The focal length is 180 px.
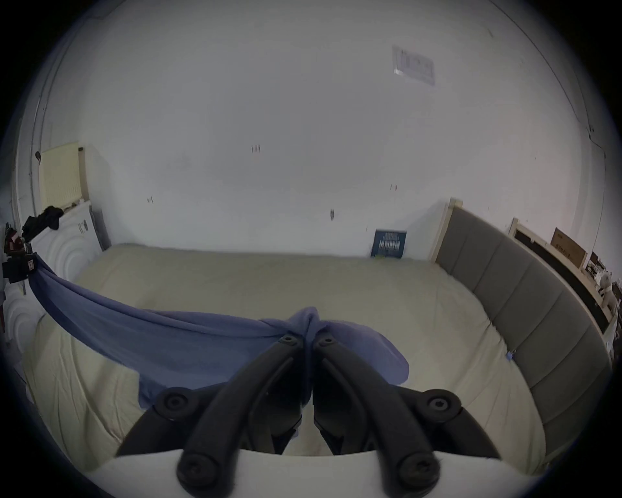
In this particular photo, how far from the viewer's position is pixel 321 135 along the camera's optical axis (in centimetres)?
63.9

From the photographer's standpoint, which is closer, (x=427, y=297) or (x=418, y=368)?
(x=418, y=368)

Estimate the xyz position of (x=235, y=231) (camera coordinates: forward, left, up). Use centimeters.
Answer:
(81.9, 35.9, 8.7)

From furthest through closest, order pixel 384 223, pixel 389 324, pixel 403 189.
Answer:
pixel 384 223 > pixel 403 189 > pixel 389 324

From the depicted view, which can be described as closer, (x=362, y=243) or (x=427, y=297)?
(x=427, y=297)

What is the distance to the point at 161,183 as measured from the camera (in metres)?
0.69

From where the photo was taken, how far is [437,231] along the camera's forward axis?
0.83 meters

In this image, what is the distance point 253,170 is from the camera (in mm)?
698

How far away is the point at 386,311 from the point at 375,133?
680 millimetres

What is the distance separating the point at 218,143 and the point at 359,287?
0.81 metres

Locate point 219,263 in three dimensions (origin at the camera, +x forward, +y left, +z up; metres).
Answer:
(0.723, 0.391, -0.058)

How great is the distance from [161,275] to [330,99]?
98.4cm

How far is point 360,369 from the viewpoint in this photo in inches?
2.50

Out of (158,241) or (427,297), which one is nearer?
(427,297)

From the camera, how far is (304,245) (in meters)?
0.86

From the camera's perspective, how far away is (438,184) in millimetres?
721

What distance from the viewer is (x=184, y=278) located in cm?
60.3

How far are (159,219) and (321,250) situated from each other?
90.1 centimetres

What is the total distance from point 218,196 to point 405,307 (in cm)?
86.9

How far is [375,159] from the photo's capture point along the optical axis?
2.247 ft

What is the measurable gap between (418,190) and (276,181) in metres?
0.65

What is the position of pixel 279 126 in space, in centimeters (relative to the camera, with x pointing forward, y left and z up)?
(61.8, 12.7, 48.5)

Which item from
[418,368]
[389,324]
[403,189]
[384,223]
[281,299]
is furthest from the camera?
[384,223]
